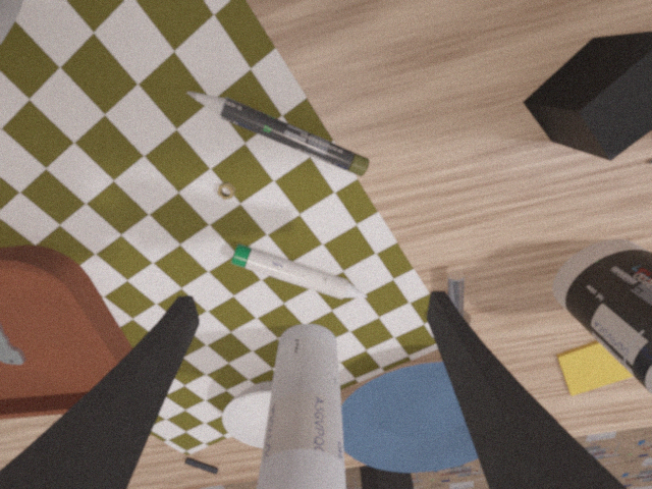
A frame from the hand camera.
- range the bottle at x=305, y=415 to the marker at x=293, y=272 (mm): 92
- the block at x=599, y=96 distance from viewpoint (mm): 138
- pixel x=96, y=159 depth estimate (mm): 192
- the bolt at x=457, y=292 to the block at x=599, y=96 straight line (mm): 138
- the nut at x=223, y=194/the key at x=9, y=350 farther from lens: key
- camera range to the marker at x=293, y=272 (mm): 220
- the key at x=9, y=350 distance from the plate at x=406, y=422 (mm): 377
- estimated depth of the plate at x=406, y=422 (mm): 331
